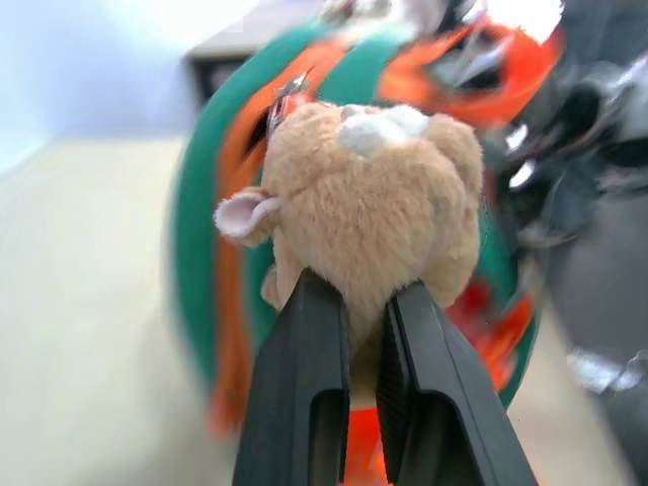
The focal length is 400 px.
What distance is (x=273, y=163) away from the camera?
0.093m

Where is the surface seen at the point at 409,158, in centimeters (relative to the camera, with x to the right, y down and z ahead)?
(1.8, -1.8, 8.3)

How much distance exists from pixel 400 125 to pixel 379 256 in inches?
1.44

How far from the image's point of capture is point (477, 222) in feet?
0.316

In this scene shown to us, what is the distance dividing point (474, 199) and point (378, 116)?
0.030 m

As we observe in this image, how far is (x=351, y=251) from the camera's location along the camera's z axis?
0.249 feet

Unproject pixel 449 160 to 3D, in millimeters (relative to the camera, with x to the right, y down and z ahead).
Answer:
(28, -19, 89)

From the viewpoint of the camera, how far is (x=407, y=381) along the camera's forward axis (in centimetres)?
6.4

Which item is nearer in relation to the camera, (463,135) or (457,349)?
(457,349)

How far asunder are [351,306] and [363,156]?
0.104 ft

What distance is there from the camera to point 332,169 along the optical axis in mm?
84

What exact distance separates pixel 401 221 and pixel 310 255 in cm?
1.9

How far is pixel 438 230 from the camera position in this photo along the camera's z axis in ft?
0.273

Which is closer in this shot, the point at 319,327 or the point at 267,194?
the point at 319,327

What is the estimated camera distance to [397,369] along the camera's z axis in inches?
2.66

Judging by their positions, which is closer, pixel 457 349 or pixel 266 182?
pixel 457 349

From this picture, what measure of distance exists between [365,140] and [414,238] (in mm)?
24

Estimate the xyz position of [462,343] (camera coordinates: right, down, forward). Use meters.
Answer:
(0.023, 0.017, 0.067)

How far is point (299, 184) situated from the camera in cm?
8.6

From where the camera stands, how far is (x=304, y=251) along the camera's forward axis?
0.266ft
